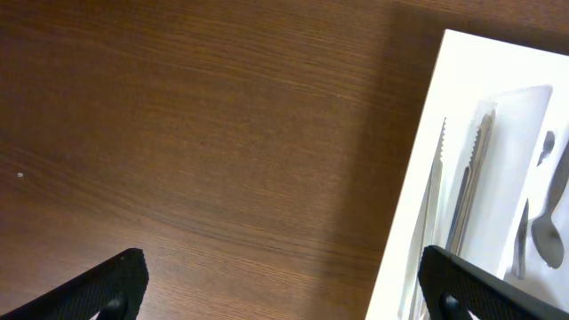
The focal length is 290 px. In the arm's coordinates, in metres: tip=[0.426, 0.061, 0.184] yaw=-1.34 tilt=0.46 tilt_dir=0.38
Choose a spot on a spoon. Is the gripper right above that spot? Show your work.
Spoon: pixel (548, 243)
Spot straight below the gripper: (299, 193)
Error right in the picture ≈ 0.232 m
Error up in the picture ≈ -0.042 m
Picture right, in the arm's axes = (cos(yaw), sin(yaw)) = (cos(-1.34), sin(-1.34)) = (0.229, -0.973)
Picture up, in the arm's axes = (-sin(yaw), cos(yaw)) = (0.973, 0.229)
Move = error right × picture right + error up × picture up = 0.232 × (0.229, -0.973) + (-0.042) × (0.973, 0.229) = (0.012, -0.235) m
Target = tip + move = (0.426, 0.061) + (0.012, -0.235) = (0.438, -0.174) m
Length of the move = √(0.012² + (-0.235)²) = 0.235 m
Lined up (within 0.02 m)? 0.235 ≥ 0.02, so no
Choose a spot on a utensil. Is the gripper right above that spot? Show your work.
Utensil: pixel (471, 176)
Spot straight below the gripper: (299, 193)
Error right in the picture ≈ 0.163 m
Error up in the picture ≈ 0.019 m
Picture right, in the arm's axes = (cos(yaw), sin(yaw)) = (cos(-1.34), sin(-1.34)) = (0.229, -0.973)
Picture up, in the arm's axes = (-sin(yaw), cos(yaw)) = (0.973, 0.229)
Move = error right × picture right + error up × picture up = 0.163 × (0.229, -0.973) + 0.019 × (0.973, 0.229) = (0.056, -0.154) m
Target = tip + move = (0.426, 0.061) + (0.056, -0.154) = (0.482, -0.093) m
Length of the move = √(0.056² + (-0.154)²) = 0.164 m
Lined up (within 0.02 m)? 0.164 ≥ 0.02, so no
